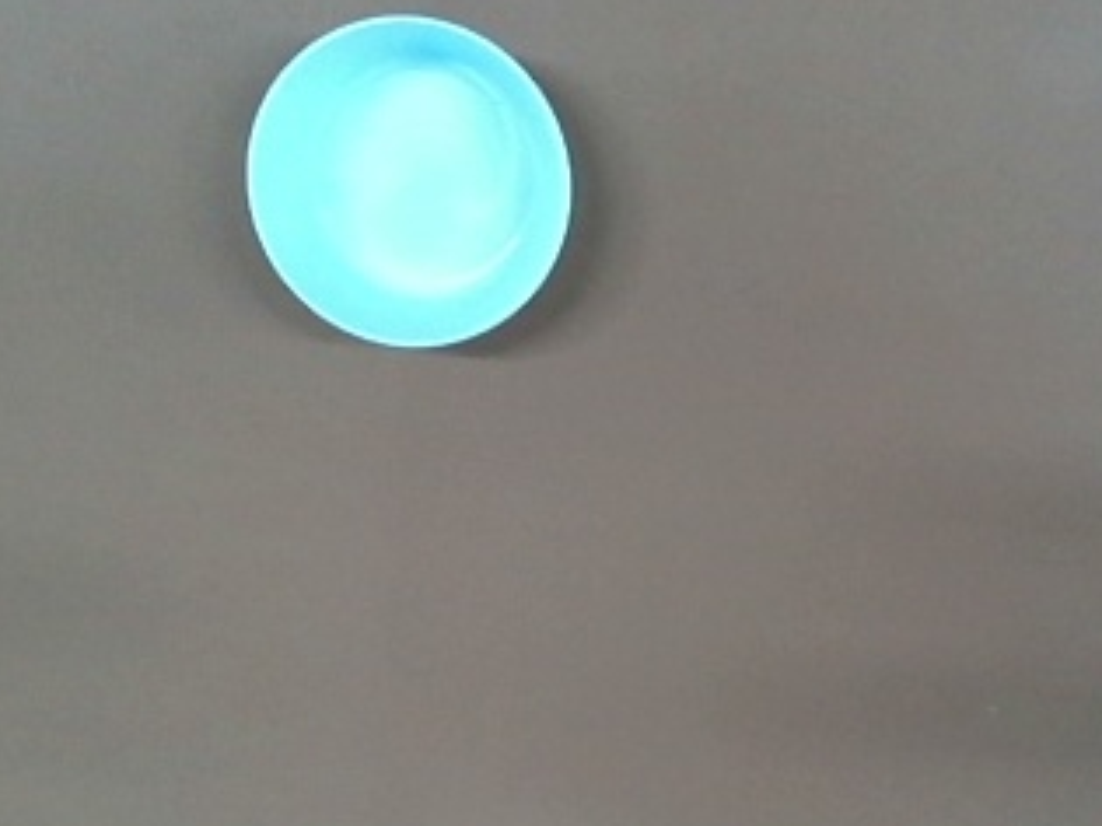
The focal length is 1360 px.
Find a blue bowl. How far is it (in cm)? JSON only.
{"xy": [411, 183], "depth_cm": 54.0}
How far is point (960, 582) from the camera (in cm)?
59.7
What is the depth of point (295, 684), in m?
0.607
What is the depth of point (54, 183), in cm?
53.9
